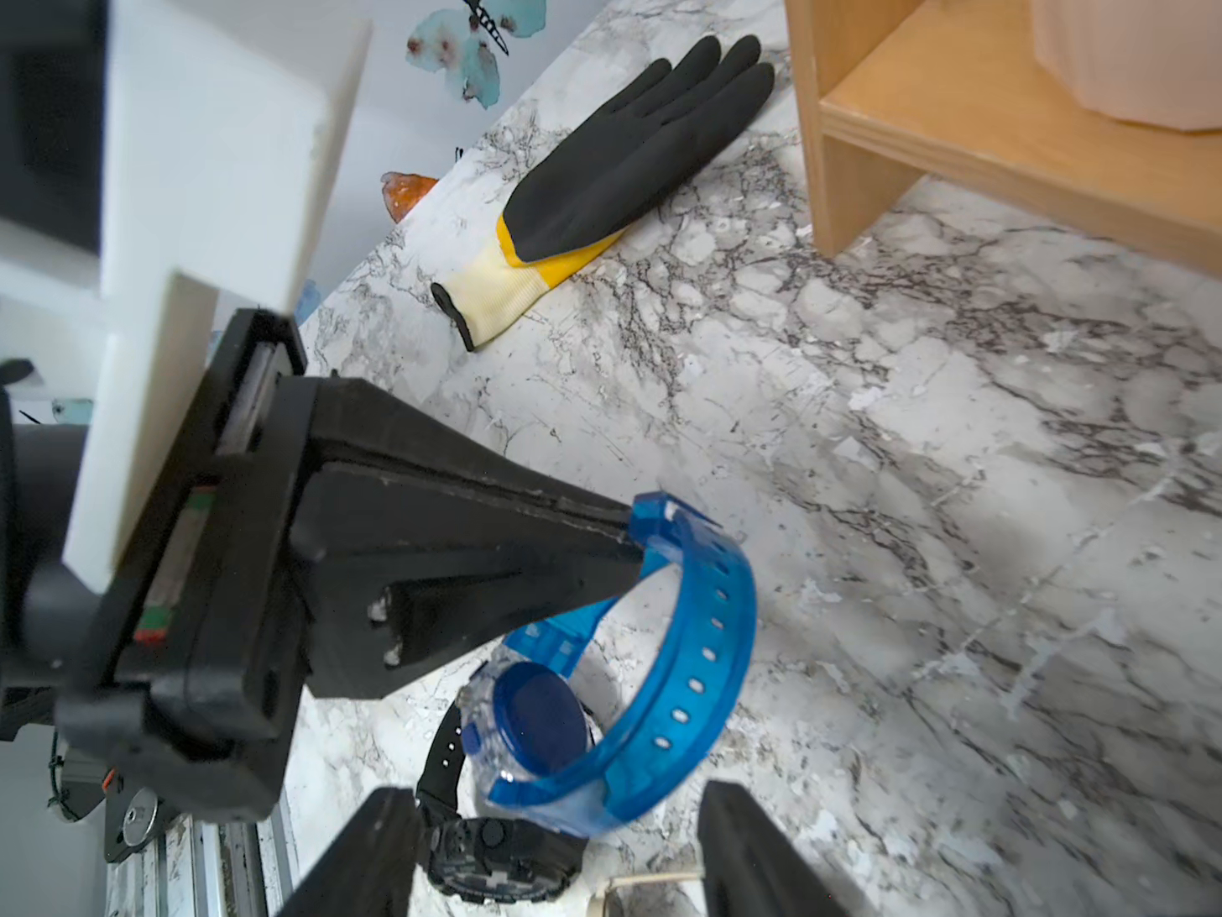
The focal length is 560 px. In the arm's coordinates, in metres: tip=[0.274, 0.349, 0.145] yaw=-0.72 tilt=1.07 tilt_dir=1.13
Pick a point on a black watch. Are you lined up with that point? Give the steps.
Black watch: at (482, 858)
Spot straight below the gripper: (720, 847)
Gap right in the image ≈ -0.070 m
Gap up in the image ≈ -0.005 m
Image right, in the arm's axes = (cos(yaw), sin(yaw)) = (cos(-0.72), sin(-0.72)) = (0.752, -0.659)
Image up, in the arm's axes = (-sin(yaw), cos(yaw)) = (0.659, 0.752)
Move = gap right × image right + gap up × image up = -0.070 × (0.752, -0.659) + (-0.005) × (0.659, 0.752) = (-0.056, 0.042) m
Goal = tip + move = (0.274, 0.349) + (-0.056, 0.042) = (0.218, 0.391) m
Distance to move = √((-0.056)² + 0.042²) = 0.070 m
Lined up (within 0.02 m)? 0.070 ≥ 0.02, so no
